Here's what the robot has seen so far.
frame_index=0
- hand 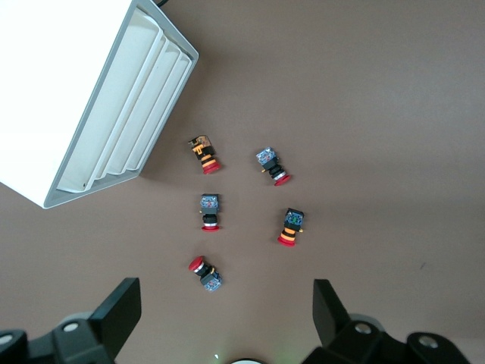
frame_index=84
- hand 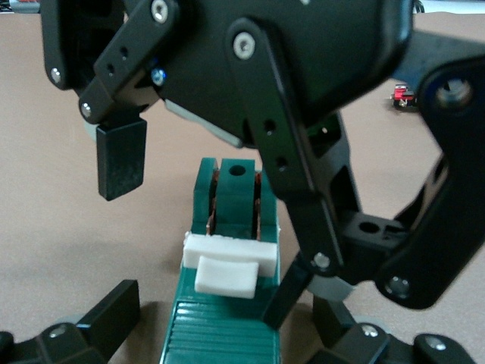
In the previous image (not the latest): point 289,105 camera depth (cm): 59.5
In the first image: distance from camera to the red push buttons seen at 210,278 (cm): 65.7
